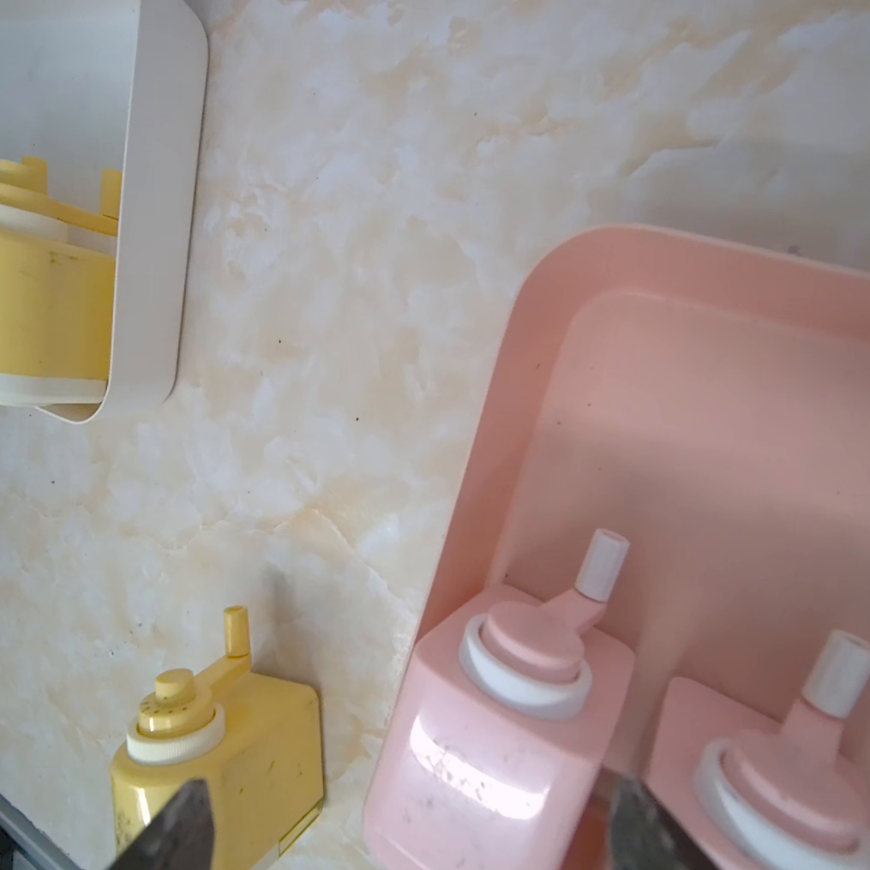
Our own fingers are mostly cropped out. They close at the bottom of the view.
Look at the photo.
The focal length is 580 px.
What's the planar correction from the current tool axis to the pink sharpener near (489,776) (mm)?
right: 18 mm; down: 33 mm
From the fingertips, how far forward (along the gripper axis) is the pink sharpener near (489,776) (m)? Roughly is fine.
0.03 m
